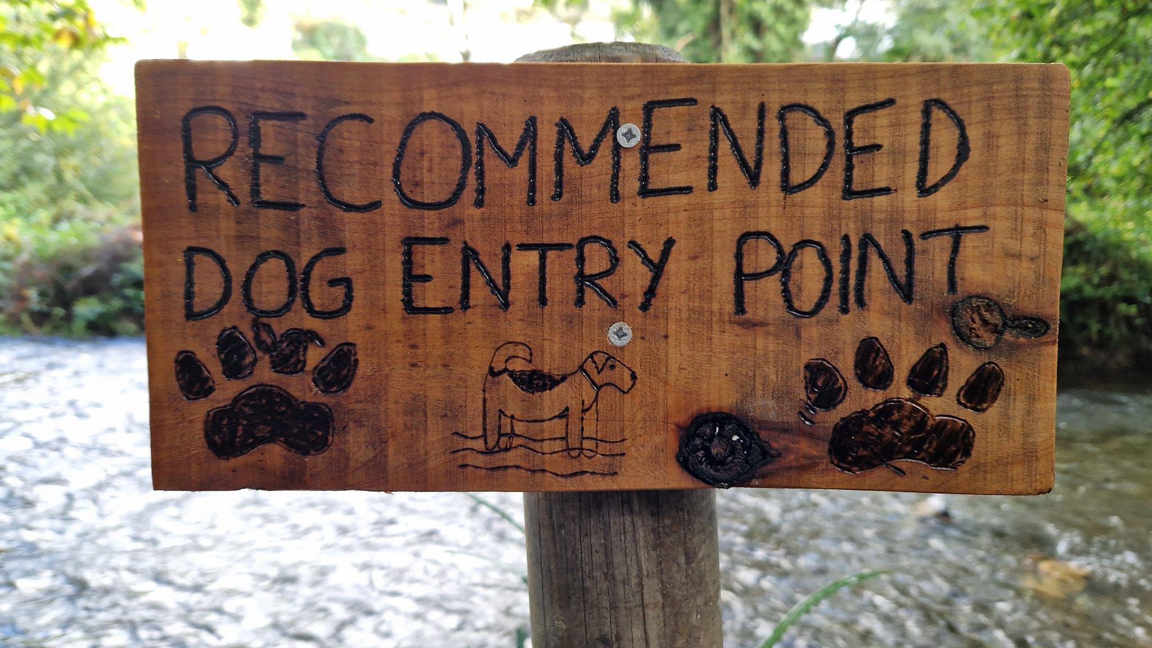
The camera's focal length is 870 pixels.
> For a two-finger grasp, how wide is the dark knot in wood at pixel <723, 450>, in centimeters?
4.4 cm
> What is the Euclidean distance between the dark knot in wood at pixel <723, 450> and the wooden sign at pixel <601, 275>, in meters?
0.094 m
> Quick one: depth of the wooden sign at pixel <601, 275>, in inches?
15.2 in
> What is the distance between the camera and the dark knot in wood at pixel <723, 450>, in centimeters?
38.6 cm
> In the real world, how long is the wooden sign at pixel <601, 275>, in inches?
15.8 in
